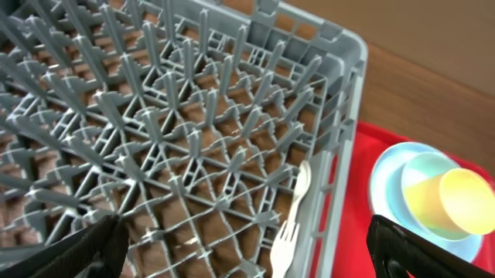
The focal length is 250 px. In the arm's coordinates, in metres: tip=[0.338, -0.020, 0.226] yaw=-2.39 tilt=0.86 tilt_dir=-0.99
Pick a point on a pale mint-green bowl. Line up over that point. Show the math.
Pale mint-green bowl: at (418, 167)
Spot straight below the gripper: (209, 237)
Offset right in the image ≈ 0.296 m
Offset up in the image ≈ 0.100 m
Image right, in the arm's axes = (cos(yaw), sin(yaw)) = (cos(-2.39), sin(-2.39)) = (-0.731, -0.683)
Image up, in the arm's axes = (-sin(yaw), cos(yaw)) = (0.683, -0.731)
Move = offset right × image right + offset up × image up = 0.296 × (-0.731, -0.683) + 0.100 × (0.683, -0.731) = (-0.148, -0.275) m
New position = tip + move = (0.338, -0.020) + (-0.148, -0.275) = (0.190, -0.295) m
Distance to move = √((-0.148)² + (-0.275)²) = 0.312 m
Lined up already (within 0.02 m)? 0.312 ≥ 0.02, so no
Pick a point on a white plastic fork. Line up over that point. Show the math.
White plastic fork: at (292, 224)
Spot straight below the gripper: (209, 237)
Offset right in the image ≈ 0.094 m
Offset up in the image ≈ 0.016 m
Image right, in the arm's axes = (cos(yaw), sin(yaw)) = (cos(-2.39), sin(-2.39)) = (-0.731, -0.683)
Image up, in the arm's axes = (-sin(yaw), cos(yaw)) = (0.683, -0.731)
Move = offset right × image right + offset up × image up = 0.094 × (-0.731, -0.683) + 0.016 × (0.683, -0.731) = (-0.058, -0.076) m
New position = tip + move = (0.338, -0.020) + (-0.058, -0.076) = (0.280, -0.096) m
Distance to move = √((-0.058)² + (-0.076)²) = 0.096 m
Lined up already (within 0.02 m)? 0.096 ≥ 0.02, so no
